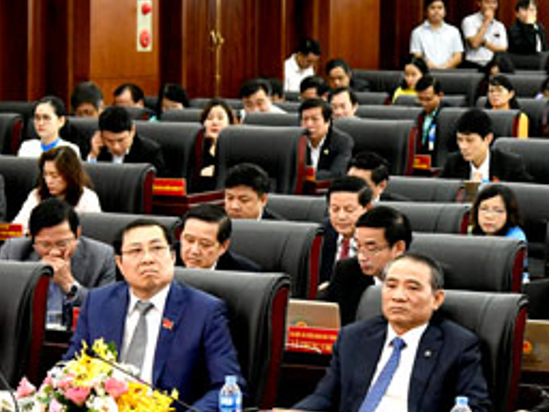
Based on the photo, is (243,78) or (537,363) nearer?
(537,363)

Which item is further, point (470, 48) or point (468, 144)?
point (470, 48)

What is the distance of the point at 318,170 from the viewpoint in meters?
10.2

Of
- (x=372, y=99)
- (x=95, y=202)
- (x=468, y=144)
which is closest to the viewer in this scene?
(x=95, y=202)

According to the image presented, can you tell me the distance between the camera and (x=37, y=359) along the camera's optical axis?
18.0ft

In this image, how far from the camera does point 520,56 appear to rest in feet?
56.5

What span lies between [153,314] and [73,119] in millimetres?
6042

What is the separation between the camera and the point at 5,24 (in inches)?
531

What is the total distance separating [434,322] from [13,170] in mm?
4326

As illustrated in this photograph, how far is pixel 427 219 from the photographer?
7.10 meters

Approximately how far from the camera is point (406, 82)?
14149mm

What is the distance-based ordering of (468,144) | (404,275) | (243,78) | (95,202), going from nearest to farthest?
(404,275) → (95,202) → (468,144) → (243,78)

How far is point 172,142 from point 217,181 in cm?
43

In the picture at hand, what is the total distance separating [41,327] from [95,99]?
626cm

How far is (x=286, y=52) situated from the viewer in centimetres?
1641

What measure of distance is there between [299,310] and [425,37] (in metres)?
11.2

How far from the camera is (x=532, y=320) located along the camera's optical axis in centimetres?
567

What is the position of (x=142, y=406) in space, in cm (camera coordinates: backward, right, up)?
(-441, -31, -48)

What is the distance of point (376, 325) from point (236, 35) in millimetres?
11035

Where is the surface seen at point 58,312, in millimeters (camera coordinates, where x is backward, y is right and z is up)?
(-6317, -736, -363)

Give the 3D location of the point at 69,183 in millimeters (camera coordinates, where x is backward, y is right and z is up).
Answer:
(-7954, -880, 97)

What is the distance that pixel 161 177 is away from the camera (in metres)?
9.80

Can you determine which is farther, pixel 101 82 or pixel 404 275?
pixel 101 82
